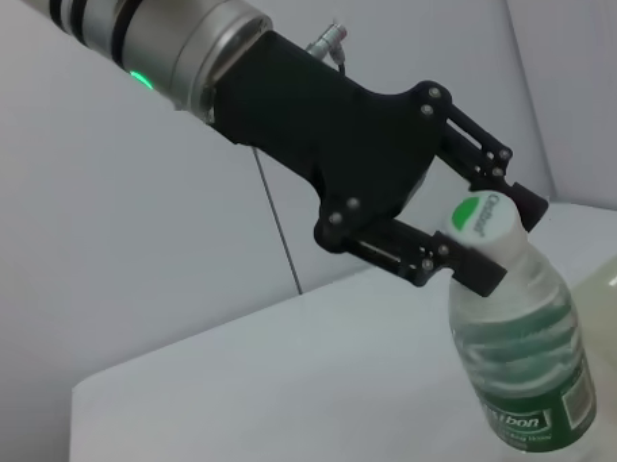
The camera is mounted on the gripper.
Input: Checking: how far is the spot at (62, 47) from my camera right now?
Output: The spot at (62, 47) sits 83.1cm from the camera.
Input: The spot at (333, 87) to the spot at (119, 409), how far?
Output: Going straight from the spot at (333, 87) to the spot at (119, 409) covers 48.3cm.
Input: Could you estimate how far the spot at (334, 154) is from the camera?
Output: Relative to the camera, the spot at (334, 154) sits at a depth of 35.0cm.
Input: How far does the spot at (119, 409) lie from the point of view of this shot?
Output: From the viewpoint of this photo, the spot at (119, 409) is 74.6cm away.
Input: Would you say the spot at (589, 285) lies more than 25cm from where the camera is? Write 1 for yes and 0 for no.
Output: 1
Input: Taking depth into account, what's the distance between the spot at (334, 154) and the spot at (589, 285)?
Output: distance from the spot at (334, 154) to the spot at (589, 285) is roughly 26.5cm
